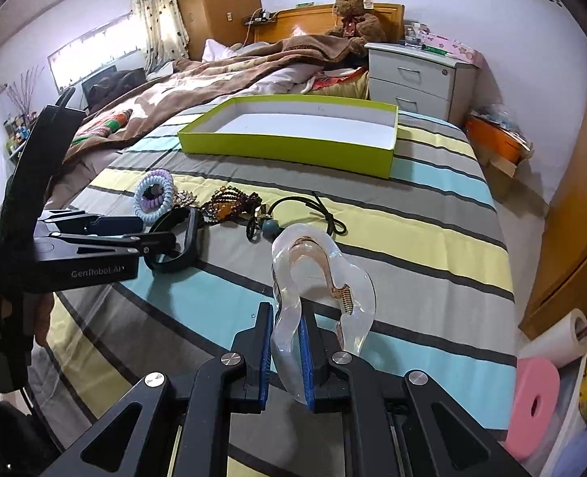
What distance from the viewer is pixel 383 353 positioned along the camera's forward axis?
12.8 cm

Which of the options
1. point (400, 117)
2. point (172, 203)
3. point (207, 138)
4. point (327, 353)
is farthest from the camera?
point (400, 117)

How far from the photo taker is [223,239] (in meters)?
0.199

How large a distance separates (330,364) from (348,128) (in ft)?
1.042

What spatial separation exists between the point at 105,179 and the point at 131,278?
31.4 cm

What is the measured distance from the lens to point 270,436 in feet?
0.331

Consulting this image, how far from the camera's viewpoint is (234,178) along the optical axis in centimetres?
25.8

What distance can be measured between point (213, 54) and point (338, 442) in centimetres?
231.1

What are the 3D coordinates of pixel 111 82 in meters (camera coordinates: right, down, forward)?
(-1.721, -1.544, 1.541)

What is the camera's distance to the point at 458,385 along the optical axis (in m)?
0.104

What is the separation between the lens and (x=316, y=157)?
24.8 centimetres

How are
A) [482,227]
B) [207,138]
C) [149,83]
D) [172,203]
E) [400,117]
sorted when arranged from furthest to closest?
[149,83], [400,117], [207,138], [172,203], [482,227]

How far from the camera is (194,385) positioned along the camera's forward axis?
0.190 ft

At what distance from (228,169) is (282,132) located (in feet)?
0.334

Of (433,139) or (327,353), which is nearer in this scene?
(327,353)

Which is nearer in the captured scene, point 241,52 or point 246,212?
point 246,212

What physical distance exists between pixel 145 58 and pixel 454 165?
2945 millimetres

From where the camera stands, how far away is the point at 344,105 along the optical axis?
326 millimetres

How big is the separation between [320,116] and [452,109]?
76.6cm

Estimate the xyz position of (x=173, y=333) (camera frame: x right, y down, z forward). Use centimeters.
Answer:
(-8.1, 6.4, 14.6)

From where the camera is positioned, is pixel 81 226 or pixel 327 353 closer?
pixel 327 353

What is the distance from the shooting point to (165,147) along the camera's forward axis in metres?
0.351

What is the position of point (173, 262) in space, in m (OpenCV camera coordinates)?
(-0.092, 0.018, 0.174)
